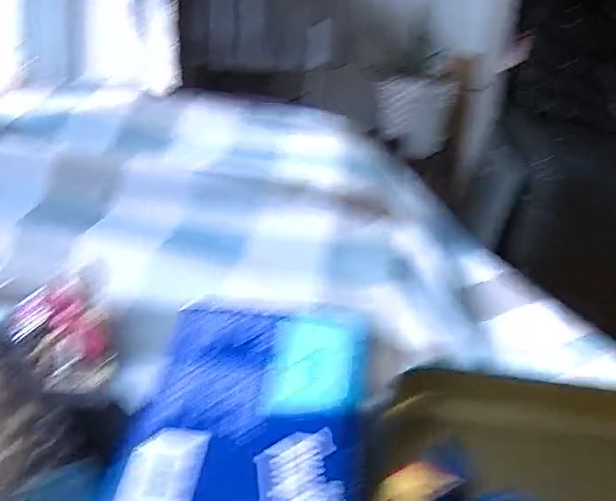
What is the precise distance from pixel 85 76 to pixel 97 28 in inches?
4.69

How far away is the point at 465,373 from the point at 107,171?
1.180 feet

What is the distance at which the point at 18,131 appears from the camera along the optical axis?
60.9 centimetres

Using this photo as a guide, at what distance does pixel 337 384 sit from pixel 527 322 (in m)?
0.318

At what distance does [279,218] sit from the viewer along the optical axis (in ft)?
1.852

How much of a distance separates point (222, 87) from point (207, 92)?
25 mm

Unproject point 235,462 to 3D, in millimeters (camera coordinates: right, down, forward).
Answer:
(-28, 80, 242)

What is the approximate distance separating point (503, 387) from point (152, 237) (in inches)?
11.57

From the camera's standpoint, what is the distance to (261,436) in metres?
0.255

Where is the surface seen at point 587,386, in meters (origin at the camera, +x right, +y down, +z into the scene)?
(0.158, 0.072, 0.345)

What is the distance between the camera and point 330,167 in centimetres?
69.8

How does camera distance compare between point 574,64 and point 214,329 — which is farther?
point 574,64

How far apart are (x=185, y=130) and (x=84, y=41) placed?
81.8 centimetres

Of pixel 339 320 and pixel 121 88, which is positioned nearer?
pixel 339 320

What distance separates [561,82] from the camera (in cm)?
114.7

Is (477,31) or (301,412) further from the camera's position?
(477,31)

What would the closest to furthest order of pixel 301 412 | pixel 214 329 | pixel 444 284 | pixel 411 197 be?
pixel 301 412 < pixel 214 329 < pixel 444 284 < pixel 411 197

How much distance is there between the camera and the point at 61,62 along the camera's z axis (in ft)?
4.616

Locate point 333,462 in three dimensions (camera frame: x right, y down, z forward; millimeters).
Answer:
(10, 81, 246)

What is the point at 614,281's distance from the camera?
3.433 feet

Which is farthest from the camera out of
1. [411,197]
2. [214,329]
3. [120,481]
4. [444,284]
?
[411,197]

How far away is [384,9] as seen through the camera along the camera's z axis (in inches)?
48.66

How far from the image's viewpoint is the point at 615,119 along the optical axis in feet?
3.686
